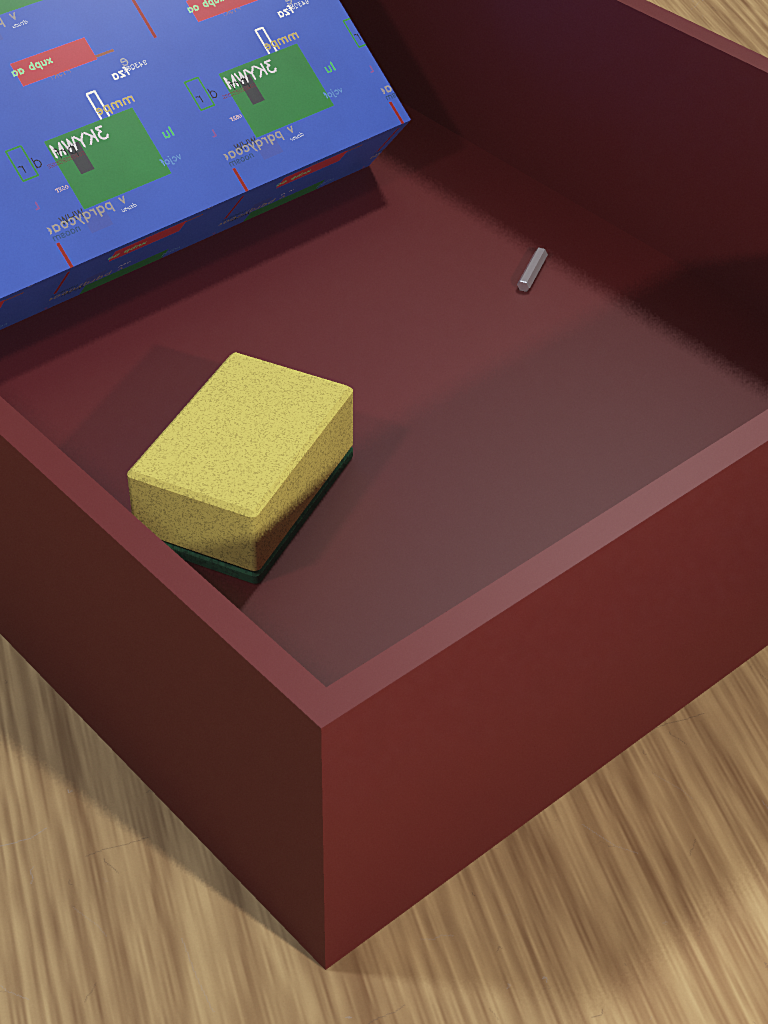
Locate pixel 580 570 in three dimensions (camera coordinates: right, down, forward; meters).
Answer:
(0.061, 0.018, 0.535)

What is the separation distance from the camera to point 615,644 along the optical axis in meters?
0.579

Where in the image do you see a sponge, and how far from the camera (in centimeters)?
(244,465), 68.2 centimeters

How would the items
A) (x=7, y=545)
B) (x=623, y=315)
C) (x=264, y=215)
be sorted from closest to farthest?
(x=7, y=545) → (x=623, y=315) → (x=264, y=215)

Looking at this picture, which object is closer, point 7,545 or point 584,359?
point 7,545

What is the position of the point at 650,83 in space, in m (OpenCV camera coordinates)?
(0.126, -0.203, 0.819)

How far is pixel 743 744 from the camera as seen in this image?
2.082ft

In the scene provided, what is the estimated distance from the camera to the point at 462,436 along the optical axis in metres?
0.758

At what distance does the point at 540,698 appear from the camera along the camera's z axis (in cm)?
56.3

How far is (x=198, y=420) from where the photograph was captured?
2.305 ft

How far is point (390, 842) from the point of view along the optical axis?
54.5 cm

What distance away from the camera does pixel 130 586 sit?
0.544m

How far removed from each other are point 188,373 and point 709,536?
11.55 inches

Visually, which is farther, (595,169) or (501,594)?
(595,169)

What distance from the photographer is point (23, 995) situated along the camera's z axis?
554mm

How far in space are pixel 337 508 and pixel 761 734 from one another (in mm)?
198

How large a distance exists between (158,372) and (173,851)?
265 millimetres

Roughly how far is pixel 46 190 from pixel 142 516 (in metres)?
0.182
